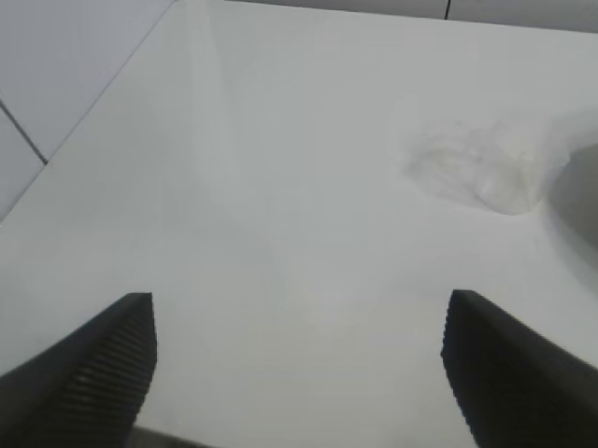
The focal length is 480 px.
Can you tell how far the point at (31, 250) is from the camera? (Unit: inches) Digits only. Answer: 17.8
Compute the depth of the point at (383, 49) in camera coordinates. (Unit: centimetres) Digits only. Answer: 62.2
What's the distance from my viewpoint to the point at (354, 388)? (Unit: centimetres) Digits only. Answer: 37.2
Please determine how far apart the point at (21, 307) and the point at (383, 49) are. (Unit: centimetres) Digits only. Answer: 49.4
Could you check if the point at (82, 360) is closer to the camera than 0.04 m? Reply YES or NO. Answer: NO
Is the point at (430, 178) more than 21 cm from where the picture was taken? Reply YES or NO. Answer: YES
